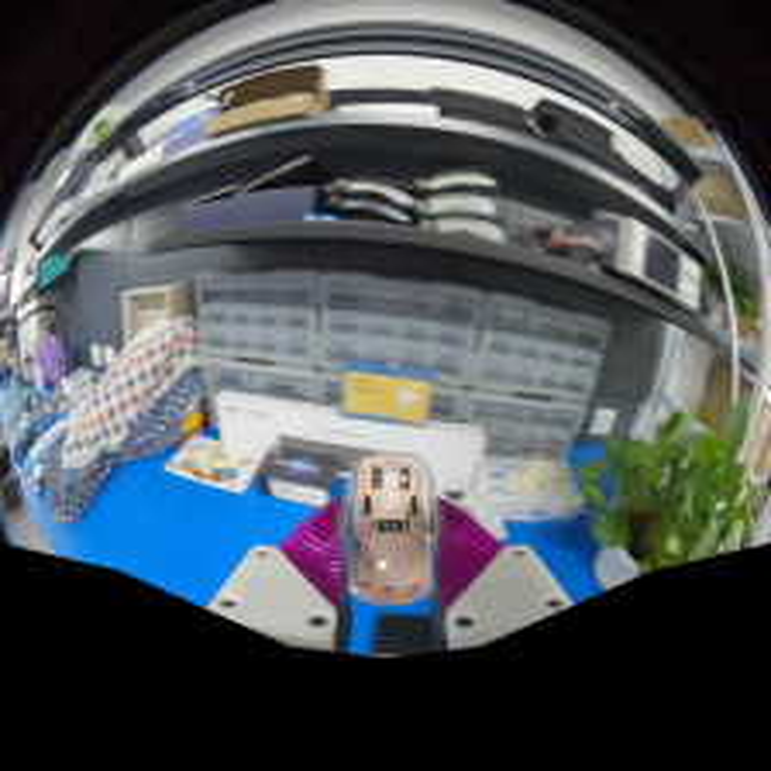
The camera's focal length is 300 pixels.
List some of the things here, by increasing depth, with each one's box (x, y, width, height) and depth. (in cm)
dark blue box: [179, 186, 141, 45], 39.3 cm
black box: [255, 447, 86, 59], 50.8 cm
yellow box: [344, 361, 90, 62], 51.0 cm
white long box: [217, 389, 268, 107], 56.8 cm

